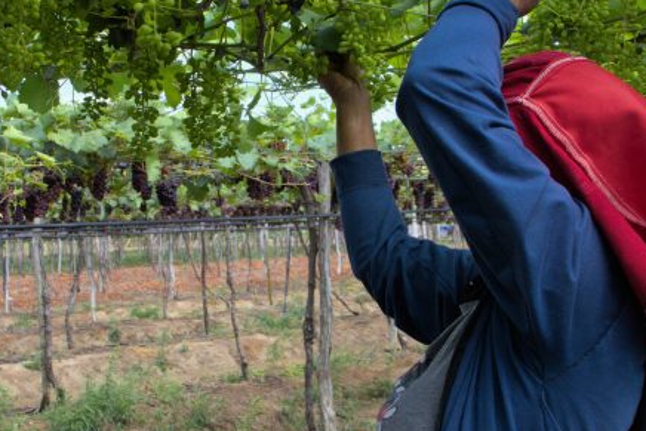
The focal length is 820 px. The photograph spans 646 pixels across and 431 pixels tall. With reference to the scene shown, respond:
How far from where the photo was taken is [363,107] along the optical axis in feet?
6.96

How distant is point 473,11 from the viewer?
4.95 ft

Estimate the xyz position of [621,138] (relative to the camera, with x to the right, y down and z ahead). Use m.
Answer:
(0.49, -0.13, 1.37)

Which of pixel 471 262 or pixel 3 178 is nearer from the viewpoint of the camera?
pixel 471 262

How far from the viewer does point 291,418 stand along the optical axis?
848cm

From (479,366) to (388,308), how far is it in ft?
1.42

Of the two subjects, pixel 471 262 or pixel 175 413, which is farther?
pixel 175 413

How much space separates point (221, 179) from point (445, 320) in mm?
10668

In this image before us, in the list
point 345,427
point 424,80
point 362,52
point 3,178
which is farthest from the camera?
point 3,178

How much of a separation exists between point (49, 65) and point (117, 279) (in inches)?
938

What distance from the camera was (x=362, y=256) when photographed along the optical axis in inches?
73.8

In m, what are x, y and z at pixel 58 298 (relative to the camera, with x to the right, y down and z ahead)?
(-6.37, 2.00, 19.55)

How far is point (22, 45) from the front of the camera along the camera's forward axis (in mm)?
1773

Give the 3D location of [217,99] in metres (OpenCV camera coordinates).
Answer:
(-0.32, -0.35, 2.48)

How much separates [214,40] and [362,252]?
4.19ft

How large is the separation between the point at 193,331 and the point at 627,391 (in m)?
13.1

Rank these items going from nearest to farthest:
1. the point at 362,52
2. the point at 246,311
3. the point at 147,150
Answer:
the point at 362,52 < the point at 147,150 < the point at 246,311

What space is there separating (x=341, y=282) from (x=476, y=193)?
1977 cm

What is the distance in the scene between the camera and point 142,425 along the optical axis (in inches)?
325

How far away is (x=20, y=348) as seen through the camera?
1267 centimetres

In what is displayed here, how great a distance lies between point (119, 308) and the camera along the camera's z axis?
1762 cm

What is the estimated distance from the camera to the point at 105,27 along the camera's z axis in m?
2.23

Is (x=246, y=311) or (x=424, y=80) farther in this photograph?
(x=246, y=311)
